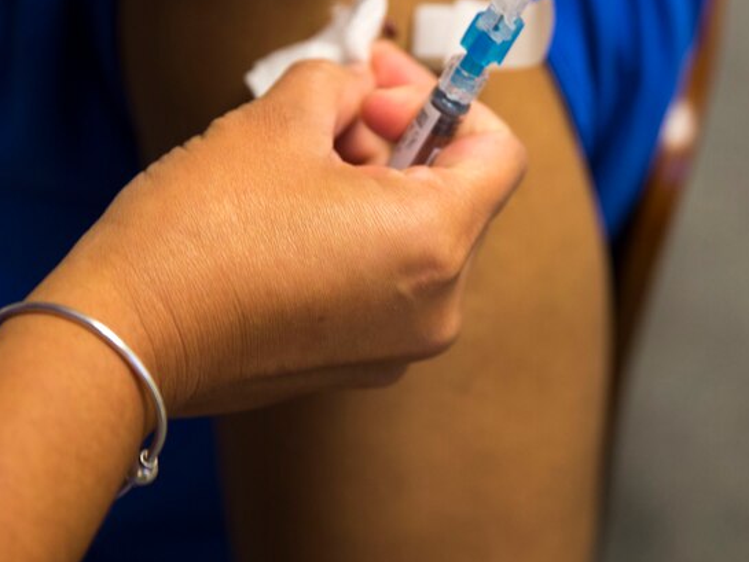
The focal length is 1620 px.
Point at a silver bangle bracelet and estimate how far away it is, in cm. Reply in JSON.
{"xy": [120, 349], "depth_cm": 41.1}
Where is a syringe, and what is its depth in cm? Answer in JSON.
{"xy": [489, 33], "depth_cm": 46.6}
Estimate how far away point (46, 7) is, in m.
0.59
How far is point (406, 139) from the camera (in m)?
0.50
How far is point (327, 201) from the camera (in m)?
0.45
